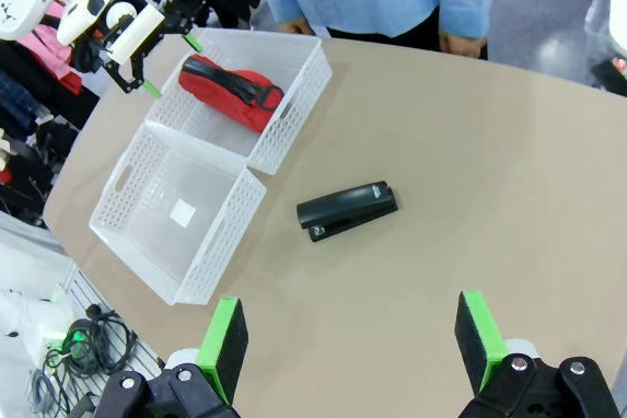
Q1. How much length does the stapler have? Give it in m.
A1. 0.115

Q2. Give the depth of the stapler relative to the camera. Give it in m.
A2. 0.463

